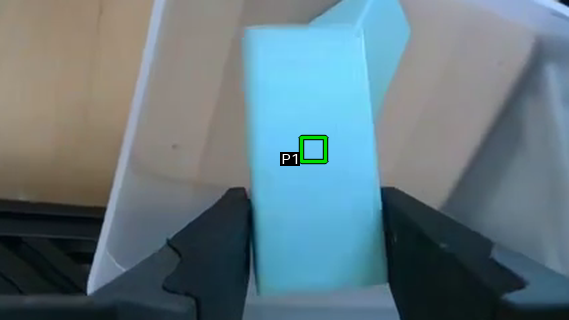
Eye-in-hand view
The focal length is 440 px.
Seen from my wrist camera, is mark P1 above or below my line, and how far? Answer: up 2.0 cm
